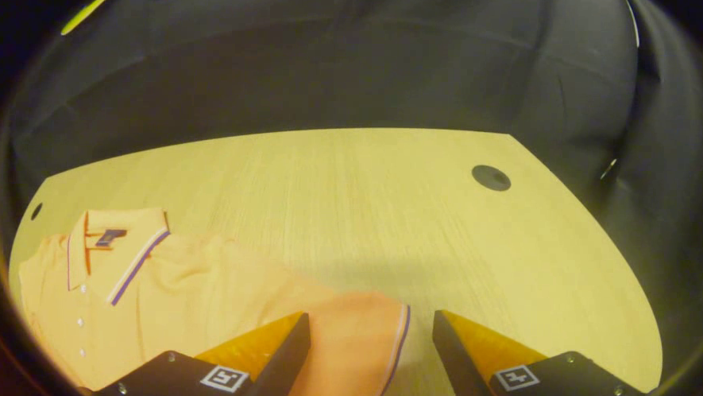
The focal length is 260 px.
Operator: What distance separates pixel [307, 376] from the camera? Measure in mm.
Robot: 114mm
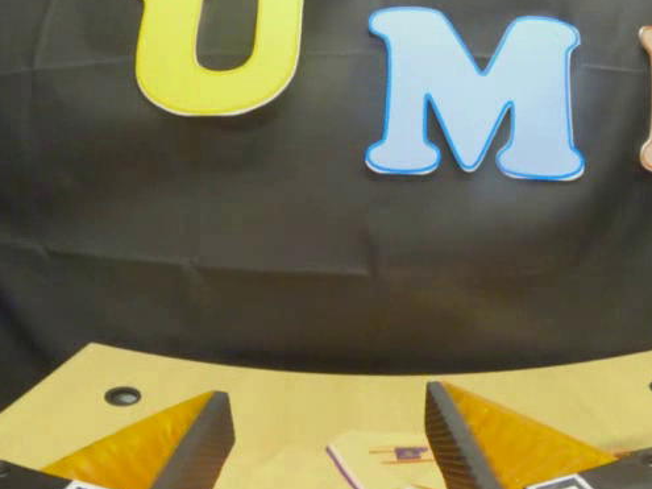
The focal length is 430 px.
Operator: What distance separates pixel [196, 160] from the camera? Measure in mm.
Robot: 684mm
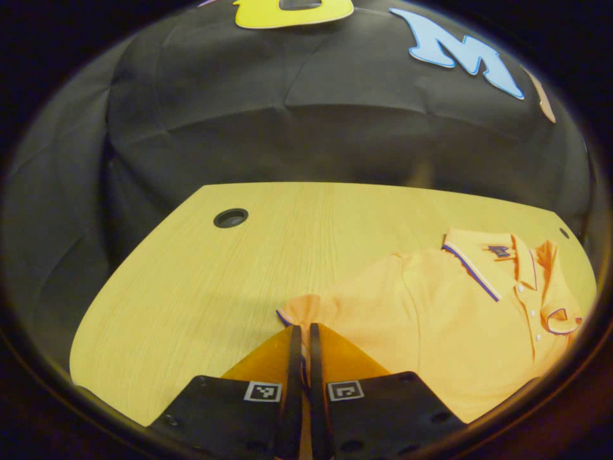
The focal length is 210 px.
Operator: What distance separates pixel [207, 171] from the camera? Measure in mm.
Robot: 477mm
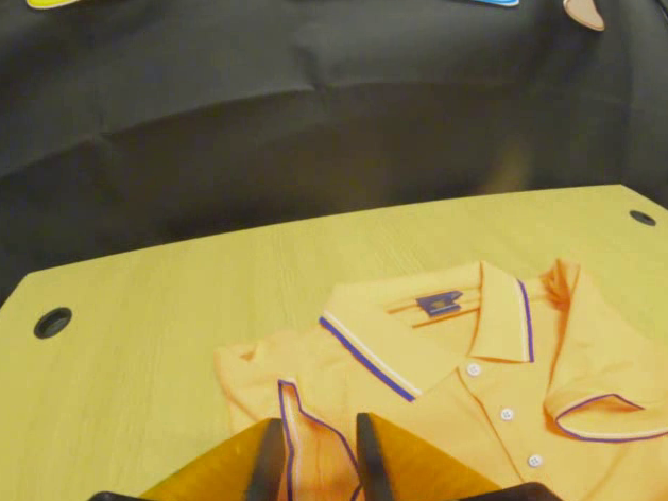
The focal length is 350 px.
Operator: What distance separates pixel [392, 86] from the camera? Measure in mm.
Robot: 407mm
